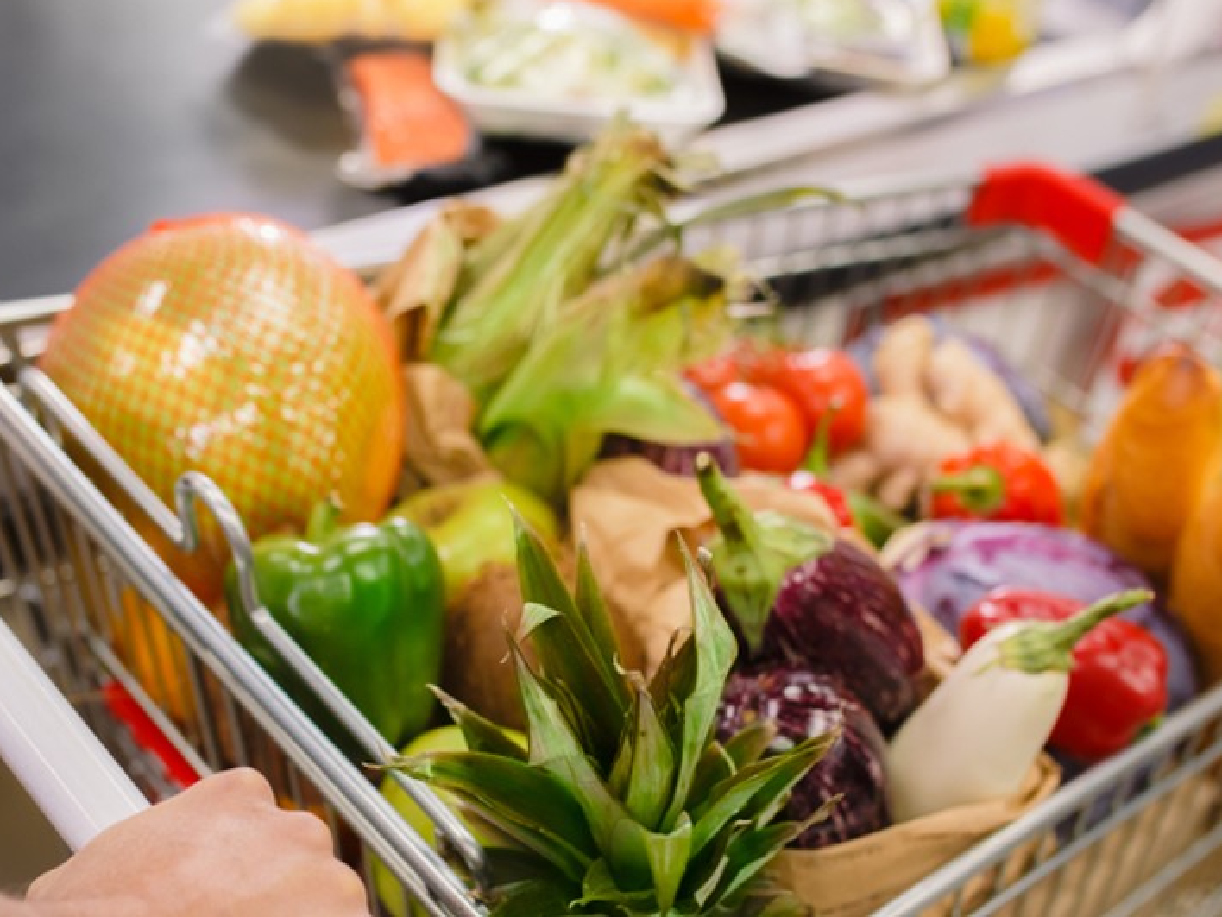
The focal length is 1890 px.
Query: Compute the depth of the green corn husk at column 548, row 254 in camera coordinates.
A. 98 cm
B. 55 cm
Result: A.
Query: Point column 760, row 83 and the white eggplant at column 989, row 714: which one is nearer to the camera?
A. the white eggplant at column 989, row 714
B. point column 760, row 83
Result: A.
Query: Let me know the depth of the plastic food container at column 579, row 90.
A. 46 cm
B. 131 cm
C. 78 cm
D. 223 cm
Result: B.
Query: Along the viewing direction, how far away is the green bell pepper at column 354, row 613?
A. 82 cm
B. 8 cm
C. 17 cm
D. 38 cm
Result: A.
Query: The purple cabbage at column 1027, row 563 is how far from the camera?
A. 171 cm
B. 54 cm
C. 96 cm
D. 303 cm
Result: C.
